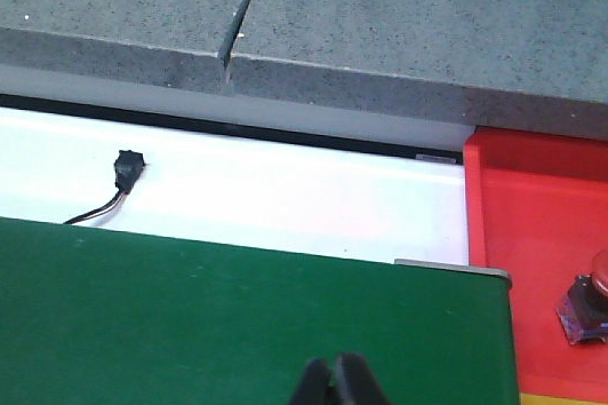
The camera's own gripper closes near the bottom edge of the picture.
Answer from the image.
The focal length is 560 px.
Say whether the red tray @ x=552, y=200 is less than 30 centimeters from the pincer tips. Answer: No
